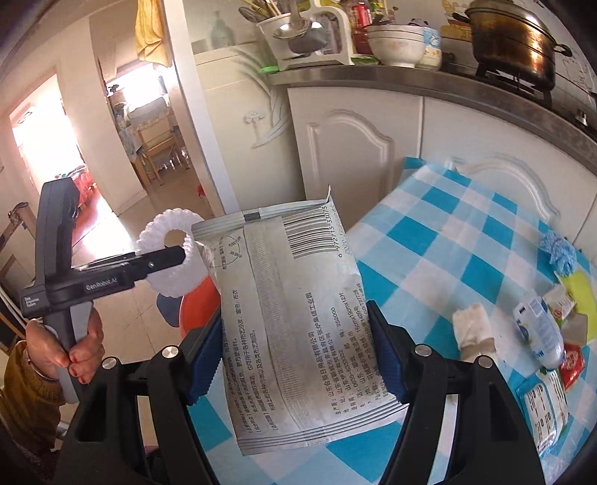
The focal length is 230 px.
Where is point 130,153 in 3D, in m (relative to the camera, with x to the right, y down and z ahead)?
(-1.808, -0.998, 1.800)

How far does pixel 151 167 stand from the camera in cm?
208.2

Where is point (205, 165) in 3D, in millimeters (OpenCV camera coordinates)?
(-273, -237, 595)

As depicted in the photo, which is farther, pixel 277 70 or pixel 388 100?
pixel 277 70

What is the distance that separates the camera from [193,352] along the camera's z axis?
0.07m

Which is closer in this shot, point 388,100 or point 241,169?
point 388,100

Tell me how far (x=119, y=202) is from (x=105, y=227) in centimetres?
32.1

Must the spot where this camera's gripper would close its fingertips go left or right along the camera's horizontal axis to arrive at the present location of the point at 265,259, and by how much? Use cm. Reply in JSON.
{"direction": "left", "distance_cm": 1.9}

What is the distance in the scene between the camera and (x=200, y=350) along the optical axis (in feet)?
0.25

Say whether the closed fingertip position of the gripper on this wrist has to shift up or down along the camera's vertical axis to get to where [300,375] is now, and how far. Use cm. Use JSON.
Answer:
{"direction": "down", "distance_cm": 2.2}

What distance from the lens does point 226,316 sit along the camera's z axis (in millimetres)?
105

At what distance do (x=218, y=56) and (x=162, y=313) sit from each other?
692mm

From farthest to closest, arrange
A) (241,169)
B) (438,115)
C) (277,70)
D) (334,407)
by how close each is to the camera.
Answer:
1. (241,169)
2. (277,70)
3. (438,115)
4. (334,407)

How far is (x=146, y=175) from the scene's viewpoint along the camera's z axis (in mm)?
2105

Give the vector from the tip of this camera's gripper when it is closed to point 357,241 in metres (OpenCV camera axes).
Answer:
(0.071, -0.044, 0.155)

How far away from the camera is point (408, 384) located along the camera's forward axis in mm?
61

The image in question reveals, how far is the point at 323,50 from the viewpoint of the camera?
400 mm

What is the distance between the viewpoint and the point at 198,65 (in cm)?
43.1

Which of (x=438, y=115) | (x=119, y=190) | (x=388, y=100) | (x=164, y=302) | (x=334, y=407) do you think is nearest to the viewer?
(x=334, y=407)

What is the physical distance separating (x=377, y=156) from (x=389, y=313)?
16.63 inches

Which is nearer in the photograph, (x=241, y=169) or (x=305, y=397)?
(x=305, y=397)

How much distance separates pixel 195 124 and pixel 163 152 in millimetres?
2210

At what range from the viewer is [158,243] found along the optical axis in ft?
0.60

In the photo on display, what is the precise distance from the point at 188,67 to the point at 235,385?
0.65 meters

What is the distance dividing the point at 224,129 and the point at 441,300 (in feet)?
2.22

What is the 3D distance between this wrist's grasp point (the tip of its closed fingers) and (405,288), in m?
0.15

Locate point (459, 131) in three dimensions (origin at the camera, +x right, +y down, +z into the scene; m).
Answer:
(0.303, -0.220, 0.316)
